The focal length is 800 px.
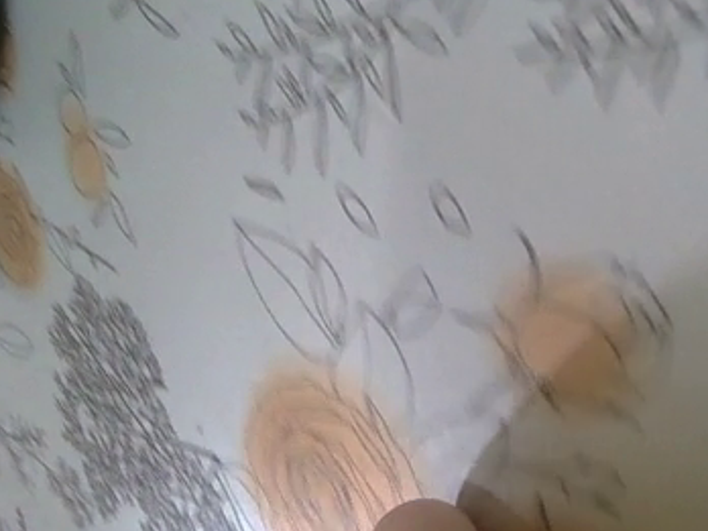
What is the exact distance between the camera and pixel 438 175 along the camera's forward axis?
9.4 centimetres

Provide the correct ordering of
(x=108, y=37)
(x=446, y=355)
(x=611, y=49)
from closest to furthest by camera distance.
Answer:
(x=611, y=49)
(x=446, y=355)
(x=108, y=37)

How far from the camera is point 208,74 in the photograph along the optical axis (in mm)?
122

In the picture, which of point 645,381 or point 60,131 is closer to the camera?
point 645,381

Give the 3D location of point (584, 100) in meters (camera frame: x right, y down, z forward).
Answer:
(0.023, -0.017, 0.078)

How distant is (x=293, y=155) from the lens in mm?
112

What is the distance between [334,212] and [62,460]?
12.4 centimetres

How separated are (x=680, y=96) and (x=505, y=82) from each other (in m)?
0.02

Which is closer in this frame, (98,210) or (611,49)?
(611,49)

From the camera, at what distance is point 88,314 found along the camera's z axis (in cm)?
16.8

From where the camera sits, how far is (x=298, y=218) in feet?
0.37

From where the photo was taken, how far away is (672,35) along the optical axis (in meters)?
0.07

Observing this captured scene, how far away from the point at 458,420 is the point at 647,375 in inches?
1.10

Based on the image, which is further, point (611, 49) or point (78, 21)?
point (78, 21)

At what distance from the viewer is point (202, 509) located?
0.15m

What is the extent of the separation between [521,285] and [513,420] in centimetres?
1.7

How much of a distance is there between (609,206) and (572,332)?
0.01 m

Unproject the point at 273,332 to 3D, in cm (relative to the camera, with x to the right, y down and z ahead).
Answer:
(-1.2, 1.0, 12.4)

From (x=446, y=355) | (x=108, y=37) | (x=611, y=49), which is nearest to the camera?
(x=611, y=49)

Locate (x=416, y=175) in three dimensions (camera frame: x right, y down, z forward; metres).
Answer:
(0.008, -0.011, 0.096)

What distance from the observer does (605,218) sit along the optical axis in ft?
0.26

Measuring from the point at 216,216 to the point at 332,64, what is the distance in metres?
0.04

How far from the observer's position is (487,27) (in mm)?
85
